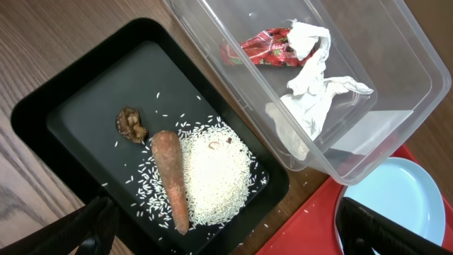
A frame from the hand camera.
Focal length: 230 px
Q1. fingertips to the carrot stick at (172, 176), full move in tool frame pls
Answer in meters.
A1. Left: 0.062 m, down: 0.093 m and forward: 0.141 m.

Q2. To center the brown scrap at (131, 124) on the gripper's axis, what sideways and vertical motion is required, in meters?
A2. Left: 0.110 m and down: 0.040 m.

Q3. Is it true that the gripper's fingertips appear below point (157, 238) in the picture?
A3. No.

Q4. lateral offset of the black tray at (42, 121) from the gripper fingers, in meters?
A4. Left: 0.212 m.

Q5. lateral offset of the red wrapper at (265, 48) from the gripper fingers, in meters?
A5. Right: 0.052 m.

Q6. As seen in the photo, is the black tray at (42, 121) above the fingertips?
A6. Yes.

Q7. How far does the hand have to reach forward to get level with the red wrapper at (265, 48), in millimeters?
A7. Around 250 mm.

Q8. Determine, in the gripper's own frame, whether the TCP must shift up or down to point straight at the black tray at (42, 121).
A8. Down.

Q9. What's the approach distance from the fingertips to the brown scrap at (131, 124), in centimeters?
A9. Around 16.8 cm.

